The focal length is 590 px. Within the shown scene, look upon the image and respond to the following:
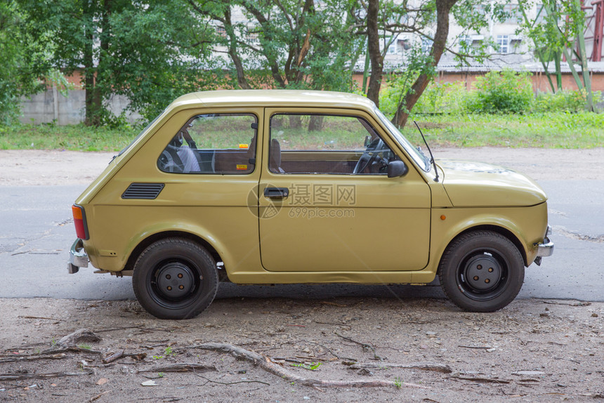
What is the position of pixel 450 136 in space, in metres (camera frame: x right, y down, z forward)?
(5.07, -2.22, 20.22)

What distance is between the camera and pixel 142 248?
4.86 metres

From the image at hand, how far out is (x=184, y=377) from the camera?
381cm

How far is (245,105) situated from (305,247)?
124cm

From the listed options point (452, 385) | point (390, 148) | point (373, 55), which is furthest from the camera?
point (373, 55)

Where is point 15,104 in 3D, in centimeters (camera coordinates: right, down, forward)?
(-1082, -364, 2234)

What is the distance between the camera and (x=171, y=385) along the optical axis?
3695 mm

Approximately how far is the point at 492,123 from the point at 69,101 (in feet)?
57.9

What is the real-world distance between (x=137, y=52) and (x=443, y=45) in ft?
35.4

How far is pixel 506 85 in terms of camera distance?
98.6 ft

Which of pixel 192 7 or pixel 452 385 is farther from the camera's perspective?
pixel 192 7

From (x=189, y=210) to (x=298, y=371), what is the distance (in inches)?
62.4

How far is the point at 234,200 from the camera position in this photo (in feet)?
15.3

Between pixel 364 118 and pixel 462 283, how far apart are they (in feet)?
5.28

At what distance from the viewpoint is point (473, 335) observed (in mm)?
4539

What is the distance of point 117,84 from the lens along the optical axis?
70.8 feet

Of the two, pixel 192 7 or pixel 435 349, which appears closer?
pixel 435 349

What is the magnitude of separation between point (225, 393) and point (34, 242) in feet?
15.9

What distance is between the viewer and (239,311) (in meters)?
5.15

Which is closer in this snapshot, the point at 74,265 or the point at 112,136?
the point at 74,265

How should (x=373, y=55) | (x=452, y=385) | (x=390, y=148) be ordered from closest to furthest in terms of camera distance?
(x=452, y=385) < (x=390, y=148) < (x=373, y=55)

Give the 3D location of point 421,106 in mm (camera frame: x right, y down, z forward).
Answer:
(5472, -4349, 27062)

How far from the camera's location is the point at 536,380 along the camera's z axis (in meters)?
3.78
